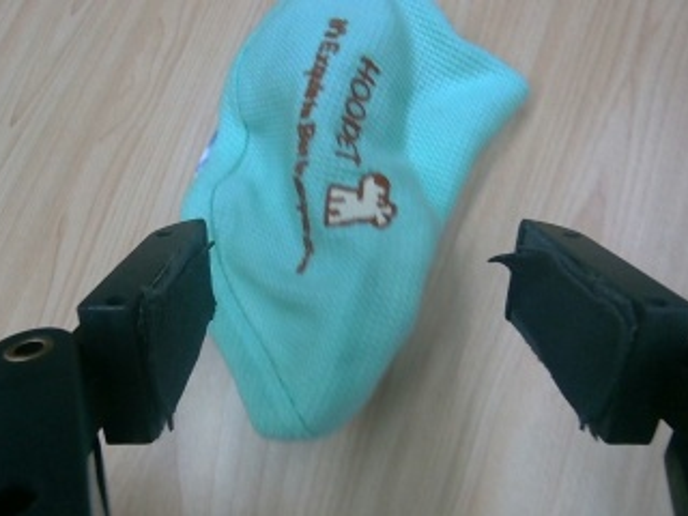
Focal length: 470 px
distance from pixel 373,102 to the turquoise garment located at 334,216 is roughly 2.0 in
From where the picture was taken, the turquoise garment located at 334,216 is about 6.3 in away.
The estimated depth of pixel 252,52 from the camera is 7.9 in.
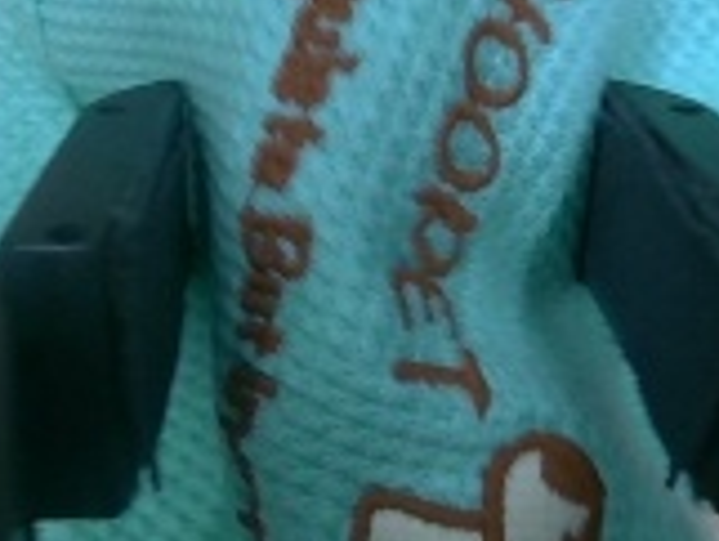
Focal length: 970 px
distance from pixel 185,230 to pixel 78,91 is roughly 1.1 in
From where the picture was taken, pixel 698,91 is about 4.4 in away.
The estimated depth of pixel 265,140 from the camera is 3.6 in.
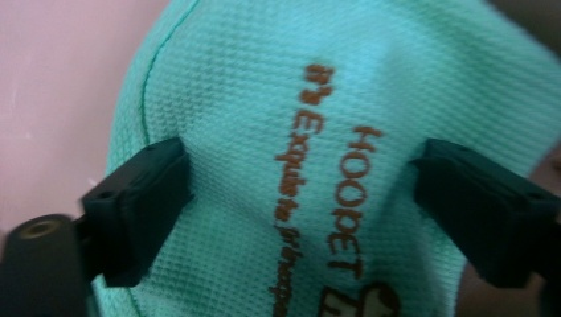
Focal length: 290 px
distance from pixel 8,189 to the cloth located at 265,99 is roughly 5.0 in
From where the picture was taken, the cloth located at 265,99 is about 3.4 in away.
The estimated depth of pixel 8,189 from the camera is 5.0 in.
